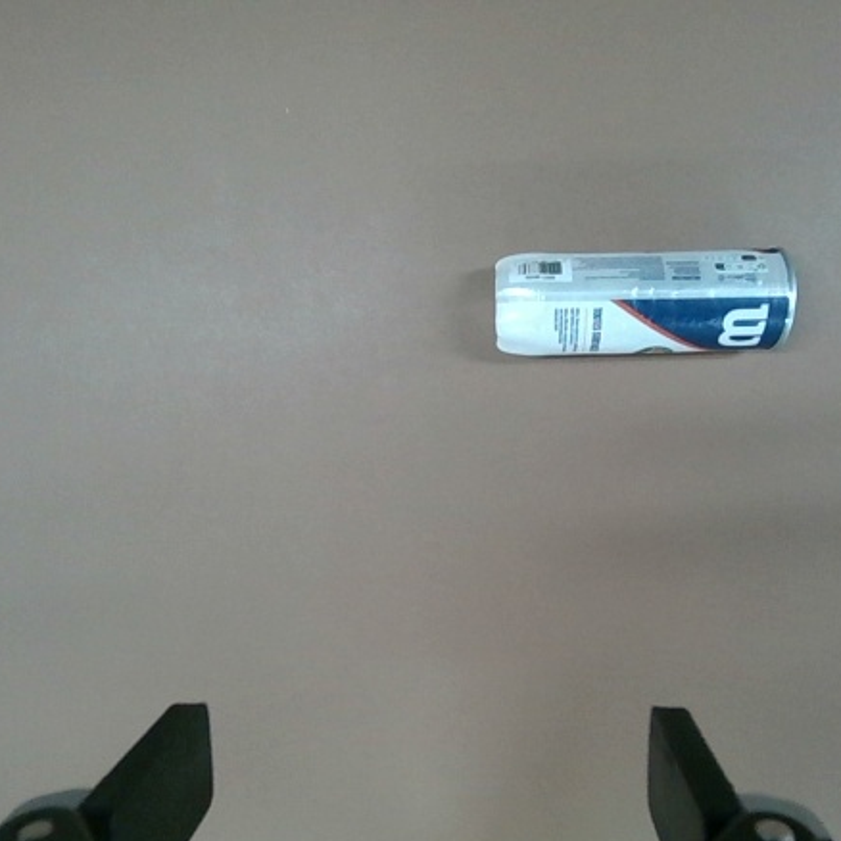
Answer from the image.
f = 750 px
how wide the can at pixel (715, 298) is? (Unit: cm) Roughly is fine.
Around 7 centimetres.
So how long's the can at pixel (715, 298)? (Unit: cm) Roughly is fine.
Around 21 centimetres.
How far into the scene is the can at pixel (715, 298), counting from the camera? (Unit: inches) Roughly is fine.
Around 20 inches.
